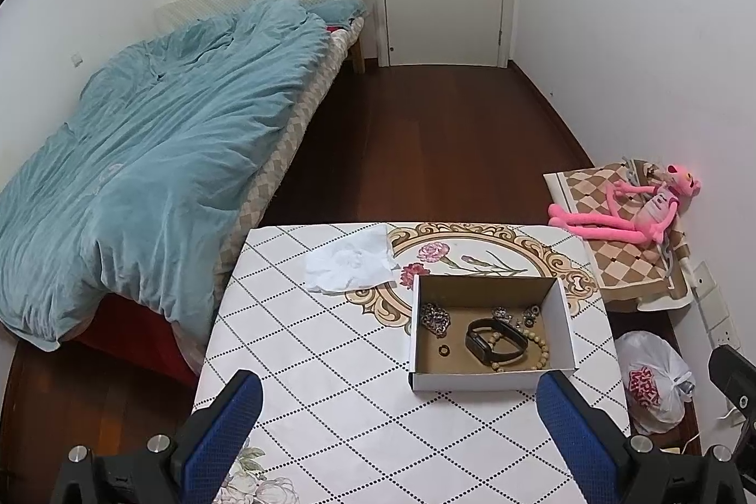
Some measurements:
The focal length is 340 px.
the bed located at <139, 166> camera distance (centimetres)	41.1
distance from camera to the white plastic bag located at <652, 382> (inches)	22.8
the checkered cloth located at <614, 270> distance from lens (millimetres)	735
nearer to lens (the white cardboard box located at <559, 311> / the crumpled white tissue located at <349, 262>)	white cardboard box
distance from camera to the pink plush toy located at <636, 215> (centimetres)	79.4
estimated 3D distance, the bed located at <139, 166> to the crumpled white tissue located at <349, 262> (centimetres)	39.8
